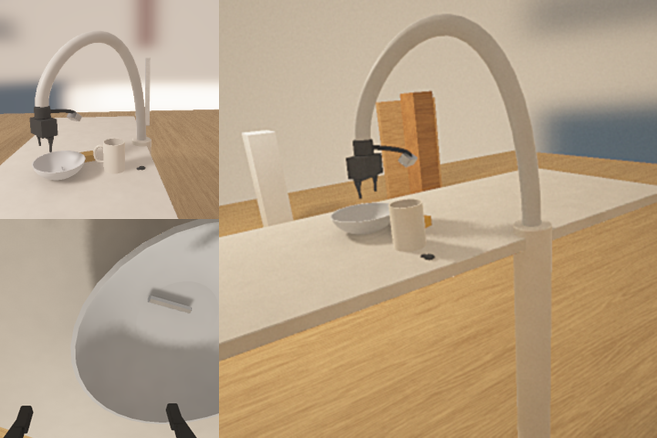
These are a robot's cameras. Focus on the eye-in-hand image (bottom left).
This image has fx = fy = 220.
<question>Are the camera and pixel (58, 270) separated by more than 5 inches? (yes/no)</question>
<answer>yes</answer>
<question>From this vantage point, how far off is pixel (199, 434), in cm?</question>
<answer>31.5 centimeters</answer>
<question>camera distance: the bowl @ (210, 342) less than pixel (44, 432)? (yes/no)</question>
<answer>yes</answer>
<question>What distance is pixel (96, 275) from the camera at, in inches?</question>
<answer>6.6 inches</answer>
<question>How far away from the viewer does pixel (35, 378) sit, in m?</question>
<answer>0.225 meters</answer>
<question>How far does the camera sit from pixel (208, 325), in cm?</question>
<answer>19.5 centimeters</answer>
